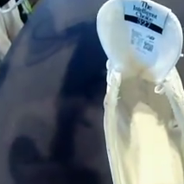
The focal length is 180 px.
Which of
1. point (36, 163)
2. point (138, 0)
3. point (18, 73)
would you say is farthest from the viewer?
point (18, 73)

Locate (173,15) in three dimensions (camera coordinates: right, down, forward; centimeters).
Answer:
(5.1, -5.7, 11.4)

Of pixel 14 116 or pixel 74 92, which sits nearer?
pixel 74 92

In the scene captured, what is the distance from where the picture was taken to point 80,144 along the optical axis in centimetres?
26.3

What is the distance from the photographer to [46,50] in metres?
0.453

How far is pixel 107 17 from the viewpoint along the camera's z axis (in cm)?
14.1

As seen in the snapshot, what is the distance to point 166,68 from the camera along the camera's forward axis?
0.146 m

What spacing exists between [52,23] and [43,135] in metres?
0.378

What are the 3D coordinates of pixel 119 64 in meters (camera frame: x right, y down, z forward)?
(0.025, -0.026, 0.174)

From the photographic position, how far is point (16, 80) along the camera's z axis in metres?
0.427

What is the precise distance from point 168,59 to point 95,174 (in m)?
0.173

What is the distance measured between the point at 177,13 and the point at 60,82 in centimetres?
31.4

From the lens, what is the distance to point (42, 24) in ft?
1.876

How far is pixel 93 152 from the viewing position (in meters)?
0.248

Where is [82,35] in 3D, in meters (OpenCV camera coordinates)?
(-0.032, -0.139, 0.438)

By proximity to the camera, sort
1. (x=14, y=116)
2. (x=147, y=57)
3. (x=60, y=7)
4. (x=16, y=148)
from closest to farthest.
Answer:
(x=147, y=57), (x=16, y=148), (x=14, y=116), (x=60, y=7)

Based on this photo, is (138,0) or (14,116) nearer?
(138,0)

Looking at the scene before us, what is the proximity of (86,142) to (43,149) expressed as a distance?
79 mm

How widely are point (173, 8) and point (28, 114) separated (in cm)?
41.7

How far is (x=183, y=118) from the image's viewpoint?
0.135m

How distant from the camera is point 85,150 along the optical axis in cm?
25.5

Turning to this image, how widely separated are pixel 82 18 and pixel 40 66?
182 mm

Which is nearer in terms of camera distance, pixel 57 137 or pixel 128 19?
pixel 128 19
